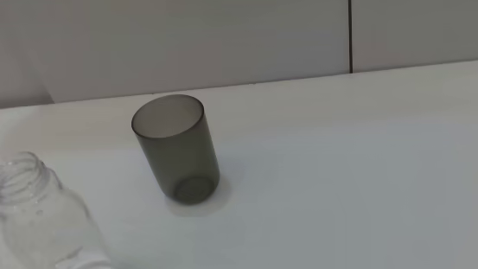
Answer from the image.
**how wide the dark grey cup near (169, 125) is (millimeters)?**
60 mm.

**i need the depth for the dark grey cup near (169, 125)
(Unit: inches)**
20.1 in.

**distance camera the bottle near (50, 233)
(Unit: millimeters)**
406 mm.

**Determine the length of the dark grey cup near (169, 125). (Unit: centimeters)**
10.5 cm.

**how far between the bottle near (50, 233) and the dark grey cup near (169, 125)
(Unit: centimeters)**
15.9 cm.

